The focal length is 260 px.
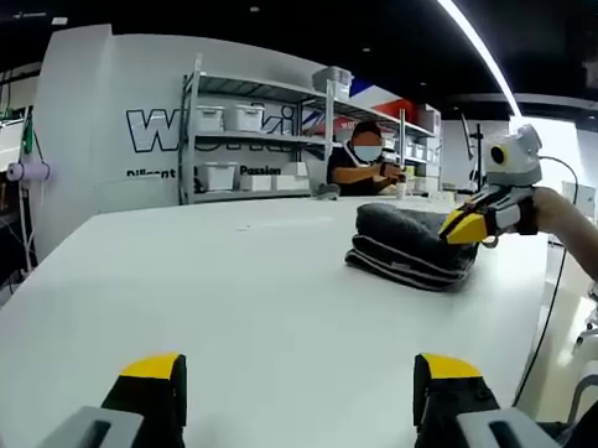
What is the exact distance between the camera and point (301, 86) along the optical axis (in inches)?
124.58

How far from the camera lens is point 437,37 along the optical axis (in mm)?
2475

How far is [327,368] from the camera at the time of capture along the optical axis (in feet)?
0.559

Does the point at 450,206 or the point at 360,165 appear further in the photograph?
the point at 360,165

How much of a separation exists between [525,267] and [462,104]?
6.225 metres

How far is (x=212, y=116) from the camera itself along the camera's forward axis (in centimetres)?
209.3

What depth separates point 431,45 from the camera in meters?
2.700

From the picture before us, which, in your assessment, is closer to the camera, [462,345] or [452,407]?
[452,407]

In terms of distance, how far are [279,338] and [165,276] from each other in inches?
8.27

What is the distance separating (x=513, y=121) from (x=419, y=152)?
10.920 feet

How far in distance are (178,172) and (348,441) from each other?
2.780m

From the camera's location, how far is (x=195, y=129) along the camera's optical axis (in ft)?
6.357

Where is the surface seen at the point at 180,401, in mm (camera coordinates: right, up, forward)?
(-48, -68, 77)

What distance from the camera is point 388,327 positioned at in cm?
22.1

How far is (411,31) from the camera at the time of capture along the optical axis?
8.039ft

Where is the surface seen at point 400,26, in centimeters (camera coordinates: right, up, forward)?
(120.8, 248.2, 236.6)

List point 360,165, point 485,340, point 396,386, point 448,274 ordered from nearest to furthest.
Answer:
point 396,386
point 485,340
point 448,274
point 360,165

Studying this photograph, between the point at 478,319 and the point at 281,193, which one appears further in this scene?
the point at 281,193

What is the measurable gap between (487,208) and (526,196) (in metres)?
0.059

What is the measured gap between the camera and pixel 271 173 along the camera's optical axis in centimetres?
313.4

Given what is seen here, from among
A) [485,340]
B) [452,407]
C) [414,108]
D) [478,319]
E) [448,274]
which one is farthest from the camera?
[414,108]

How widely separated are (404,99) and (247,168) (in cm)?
372.7

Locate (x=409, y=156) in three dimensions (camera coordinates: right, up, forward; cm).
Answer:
(180.1, 113.5, 394.3)
